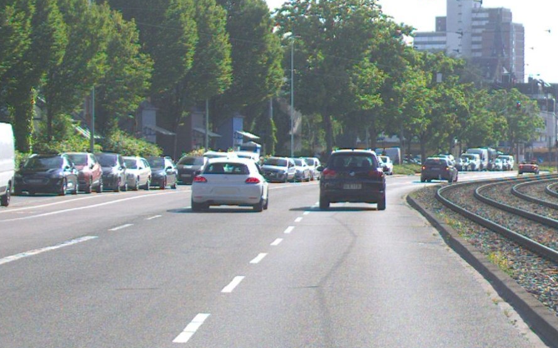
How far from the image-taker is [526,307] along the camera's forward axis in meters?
21.4

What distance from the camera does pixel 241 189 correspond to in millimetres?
53312

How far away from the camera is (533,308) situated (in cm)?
2112

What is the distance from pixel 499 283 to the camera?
25.2m

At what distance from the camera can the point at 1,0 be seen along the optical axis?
79.2 meters

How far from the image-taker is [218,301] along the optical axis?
21435 millimetres

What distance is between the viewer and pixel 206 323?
18855 mm

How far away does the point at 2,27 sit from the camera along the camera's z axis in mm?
79100

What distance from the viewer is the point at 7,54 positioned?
262ft
